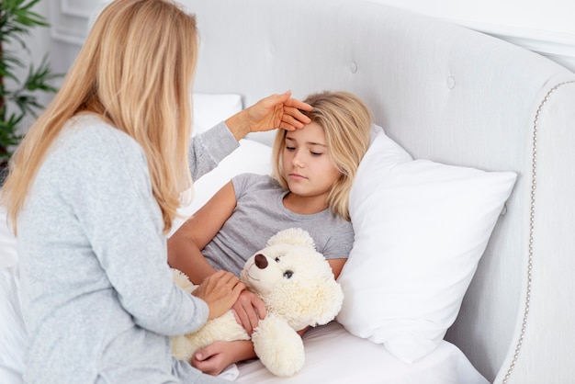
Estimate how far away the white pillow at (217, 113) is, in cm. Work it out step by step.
Edges: (192, 107), (243, 107)
Real size: about 17.1 cm
Apparent size = 243 - 192 = 51 px
Focal length: about 710 px
Distance from the camera = focal length * real size / apparent size = 710 * 17.1 / 51 = 238.1 cm
